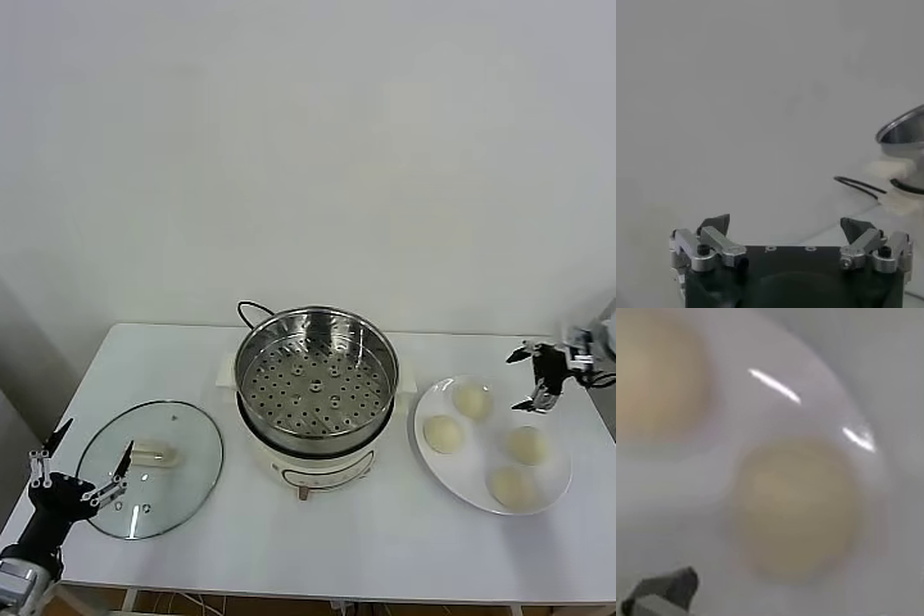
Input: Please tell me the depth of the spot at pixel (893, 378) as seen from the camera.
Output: 42.2 cm
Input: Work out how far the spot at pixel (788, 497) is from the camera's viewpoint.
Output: 36.4 cm
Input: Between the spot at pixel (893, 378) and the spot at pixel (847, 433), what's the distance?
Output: 6.9 cm
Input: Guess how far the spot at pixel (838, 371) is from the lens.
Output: 40.6 cm
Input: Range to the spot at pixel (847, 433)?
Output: 38.5 cm
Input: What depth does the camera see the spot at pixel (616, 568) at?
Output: 32.1 cm
